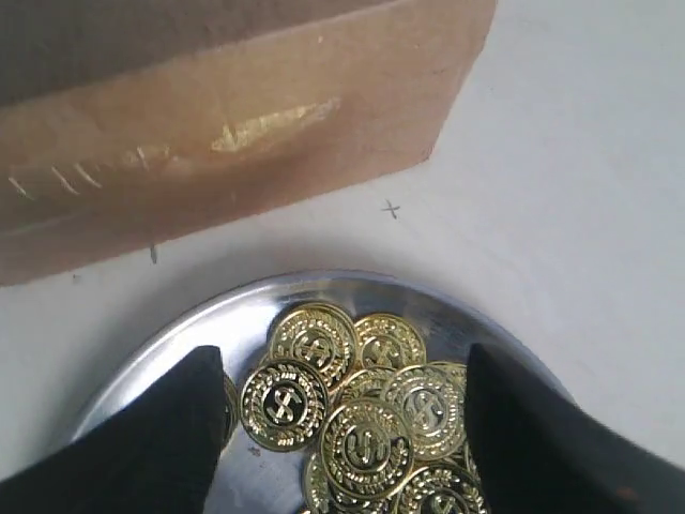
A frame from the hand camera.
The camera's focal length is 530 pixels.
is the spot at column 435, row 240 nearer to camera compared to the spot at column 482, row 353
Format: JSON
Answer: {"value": false}
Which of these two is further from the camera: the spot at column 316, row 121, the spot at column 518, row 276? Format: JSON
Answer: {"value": "spot at column 518, row 276"}
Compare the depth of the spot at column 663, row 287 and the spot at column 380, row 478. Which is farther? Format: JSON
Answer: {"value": "spot at column 663, row 287"}
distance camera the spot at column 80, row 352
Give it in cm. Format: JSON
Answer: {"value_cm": 21.8}
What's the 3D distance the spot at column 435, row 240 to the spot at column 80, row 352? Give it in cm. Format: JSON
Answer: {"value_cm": 16.4}
